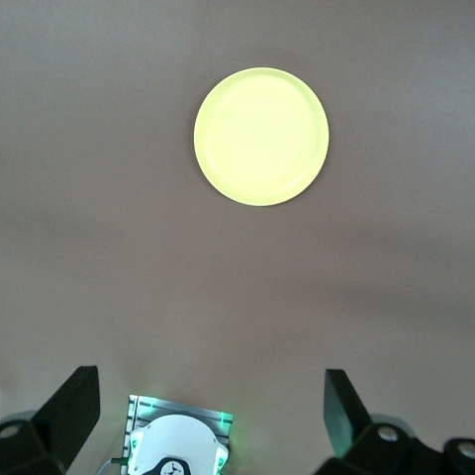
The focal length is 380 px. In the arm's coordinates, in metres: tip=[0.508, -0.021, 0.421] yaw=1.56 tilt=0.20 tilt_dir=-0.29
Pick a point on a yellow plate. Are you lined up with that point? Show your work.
Yellow plate: at (261, 126)
Going straight down, the gripper lands at: (246, 192)
Gap right in the image ≈ 0.021 m
Gap up in the image ≈ 0.094 m
Image right, in the arm's axes = (cos(yaw), sin(yaw)) = (cos(1.56), sin(1.56)) = (0.011, 1.000)
Image up, in the arm's axes = (-sin(yaw), cos(yaw)) = (-1.000, 0.011)
Move = gap right × image right + gap up × image up = 0.021 × (0.011, 1.000) + 0.094 × (-1.000, 0.011) = (-0.094, 0.022) m
Goal = tip + move = (0.508, -0.021) + (-0.094, 0.022) = (0.414, 0.001) m
Distance to move = √((-0.094)² + 0.022²) = 0.097 m
Lined up (within 0.02 m)? 0.097 ≥ 0.02, so no
